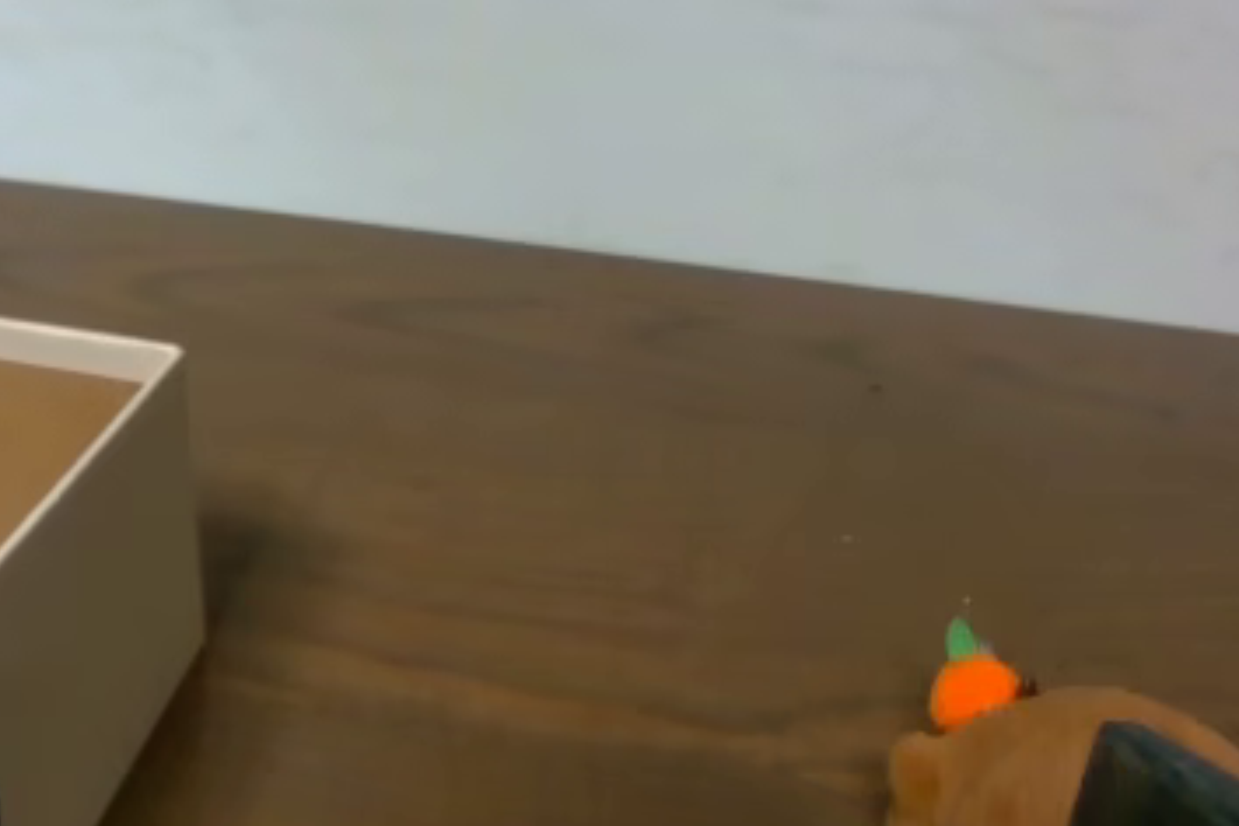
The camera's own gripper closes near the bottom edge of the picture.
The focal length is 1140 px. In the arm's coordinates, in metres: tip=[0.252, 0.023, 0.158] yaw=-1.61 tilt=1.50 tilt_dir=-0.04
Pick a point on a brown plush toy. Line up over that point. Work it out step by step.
Brown plush toy: at (988, 778)
Going straight down, the gripper lands: below the image
Gap right in the image ~ 0.103 m
Gap up in the image ~ 0.106 m
Image right, in the arm's axes = (cos(yaw), sin(yaw)) = (cos(-1.61), sin(-1.61)) = (-0.039, -0.999)
Image up, in the arm's axes = (-sin(yaw), cos(yaw)) = (0.999, -0.039)
Move = gap right * image right + gap up * image up = 0.103 * (-0.039, -0.999) + 0.106 * (0.999, -0.039) = (0.102, -0.107) m
Target = tip + move = (0.252, 0.023) + (0.102, -0.107) = (0.354, -0.084) m
Distance to move = sqrt(0.102**2 + (-0.107)**2) = 0.148 m
Lined up before the move (within 0.02 m)? 0.148 >= 0.02, so no
